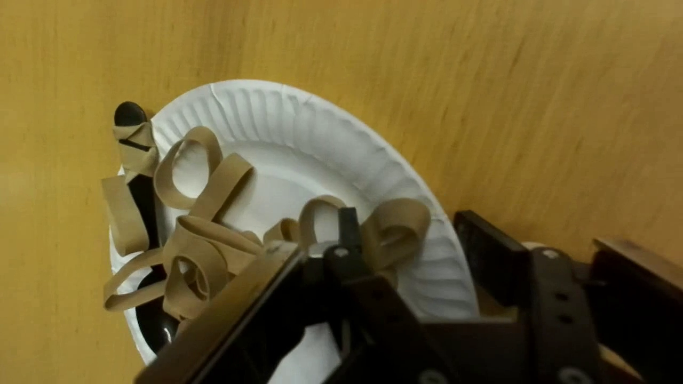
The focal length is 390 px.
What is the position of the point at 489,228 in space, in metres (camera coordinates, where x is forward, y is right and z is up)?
(0.139, 0.053, -0.013)

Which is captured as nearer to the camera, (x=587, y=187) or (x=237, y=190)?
(x=587, y=187)

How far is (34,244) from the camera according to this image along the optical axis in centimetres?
31.2

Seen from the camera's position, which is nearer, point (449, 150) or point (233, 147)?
point (449, 150)

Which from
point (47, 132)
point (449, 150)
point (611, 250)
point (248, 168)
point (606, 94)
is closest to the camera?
point (611, 250)

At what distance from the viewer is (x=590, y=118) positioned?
0.14 m

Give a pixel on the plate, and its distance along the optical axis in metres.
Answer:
[283,186], 0.180 metres

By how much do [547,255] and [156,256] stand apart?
0.17 m

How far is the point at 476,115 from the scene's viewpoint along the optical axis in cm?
15.3

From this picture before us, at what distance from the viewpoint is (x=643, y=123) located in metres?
0.13

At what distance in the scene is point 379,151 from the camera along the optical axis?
0.487 ft

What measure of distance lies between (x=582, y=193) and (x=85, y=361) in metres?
0.37

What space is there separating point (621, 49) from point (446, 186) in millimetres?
74

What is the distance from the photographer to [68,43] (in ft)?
0.81

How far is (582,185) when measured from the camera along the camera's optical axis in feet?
0.47

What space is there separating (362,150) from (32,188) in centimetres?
28.2

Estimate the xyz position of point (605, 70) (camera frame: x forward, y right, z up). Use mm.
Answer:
(132, 89, 41)

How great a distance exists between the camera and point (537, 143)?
5.73 inches
